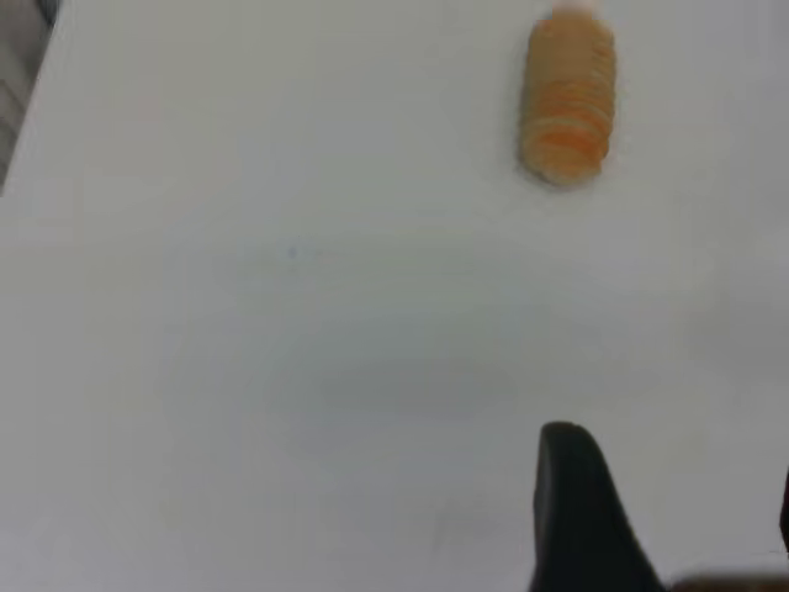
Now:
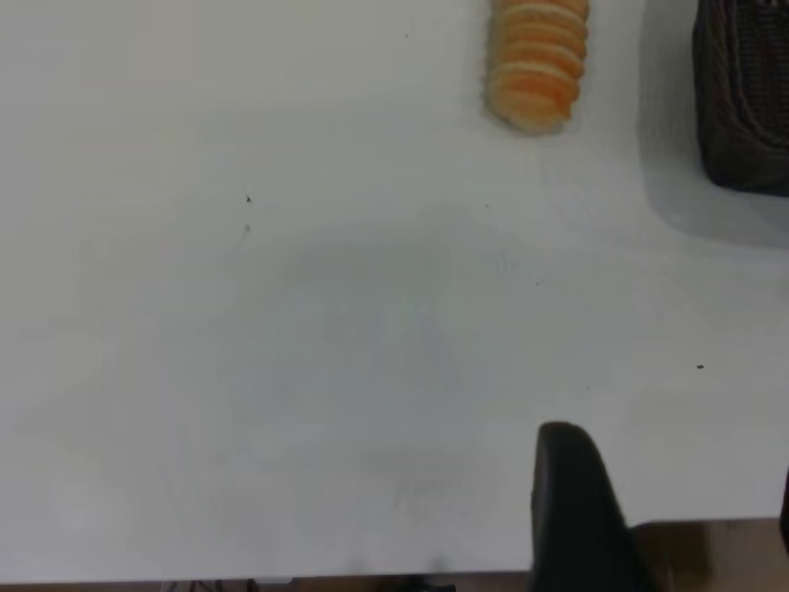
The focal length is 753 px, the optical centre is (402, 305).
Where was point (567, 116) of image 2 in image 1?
[598, 171]
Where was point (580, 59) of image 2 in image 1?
[609, 117]
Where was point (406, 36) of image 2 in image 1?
[444, 102]
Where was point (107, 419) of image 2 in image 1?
[149, 445]
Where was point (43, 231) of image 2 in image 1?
[100, 269]
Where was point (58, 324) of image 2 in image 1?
[108, 355]
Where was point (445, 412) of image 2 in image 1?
[481, 445]
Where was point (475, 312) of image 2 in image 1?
[510, 349]
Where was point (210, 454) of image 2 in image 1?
[247, 481]
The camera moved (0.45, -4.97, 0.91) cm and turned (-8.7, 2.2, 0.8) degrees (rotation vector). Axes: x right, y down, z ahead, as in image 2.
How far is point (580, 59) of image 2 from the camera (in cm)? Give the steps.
In image 1: (609, 117)
Lens distortion: small
Without the rotation = (609, 117) rotated by (8.7, -2.2, -0.8) degrees = (584, -11)
Shift in y = -11 - 59 = -70 px
Pixels from centre = -11 - 305 = -316 px
Depth = (focal length * move down - pixels from centre * move ahead) / shift = (753 * (-4.97) - (-316) * 0.91) / (-70) = (-3742.41 - (-287.56)) / (-70) = -3454.85 / (-70) = 49.4 cm
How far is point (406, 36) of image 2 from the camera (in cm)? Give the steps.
In image 1: (444, 102)
Lens distortion: small
Without the rotation = (444, 102) rotated by (8.7, -2.2, -0.8) degrees = (413, -27)
Shift in y = -27 - 36 = -63 px
Pixels from centre = -27 - 305 = -332 px
Depth = (focal length * move down - pixels from centre * move ahead) / shift = (753 * (-4.97) - (-332) * 0.91) / (-63) = (-3742.41 - (-302.12)) / (-63) = -3440.29 / (-63) = 54.6 cm
